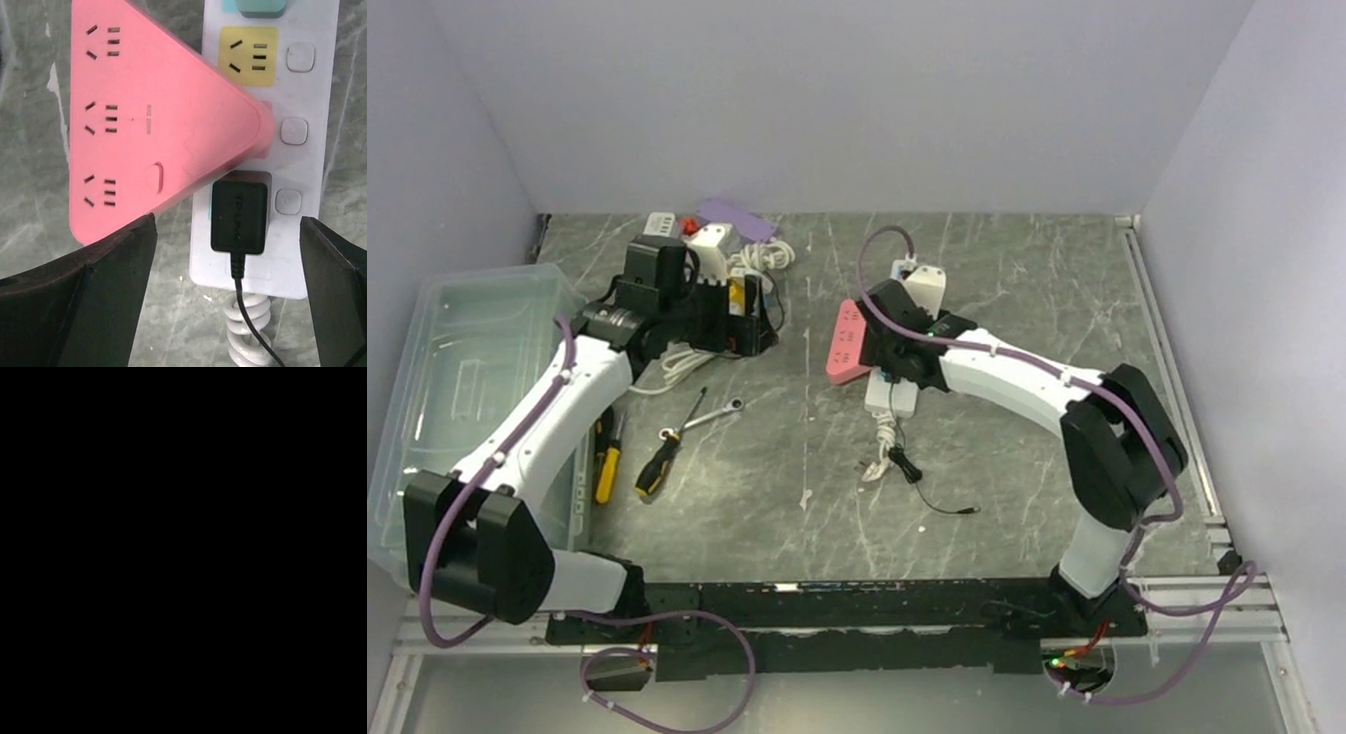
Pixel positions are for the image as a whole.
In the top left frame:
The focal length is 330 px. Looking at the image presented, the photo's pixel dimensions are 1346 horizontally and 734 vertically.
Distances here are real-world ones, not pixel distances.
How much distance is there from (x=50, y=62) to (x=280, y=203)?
0.203m

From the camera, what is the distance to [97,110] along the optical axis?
198 millimetres

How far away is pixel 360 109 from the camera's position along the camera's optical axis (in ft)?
0.652

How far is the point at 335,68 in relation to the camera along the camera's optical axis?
201 millimetres

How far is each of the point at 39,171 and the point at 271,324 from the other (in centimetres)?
21.4

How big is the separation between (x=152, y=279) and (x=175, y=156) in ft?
0.395

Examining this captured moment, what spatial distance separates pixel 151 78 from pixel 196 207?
3.21 inches

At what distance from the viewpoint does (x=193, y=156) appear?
175 mm

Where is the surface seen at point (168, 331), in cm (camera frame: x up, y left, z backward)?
(-11.4, 1.0, -26.1)

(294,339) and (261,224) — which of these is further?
(294,339)

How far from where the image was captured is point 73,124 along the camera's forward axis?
206 mm

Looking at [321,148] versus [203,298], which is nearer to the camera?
[321,148]

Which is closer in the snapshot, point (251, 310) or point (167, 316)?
point (251, 310)

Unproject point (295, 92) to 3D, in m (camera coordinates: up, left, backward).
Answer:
(0.053, -0.065, -0.183)

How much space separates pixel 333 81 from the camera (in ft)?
0.664

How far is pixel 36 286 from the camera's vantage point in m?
0.077

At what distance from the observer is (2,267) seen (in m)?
0.305
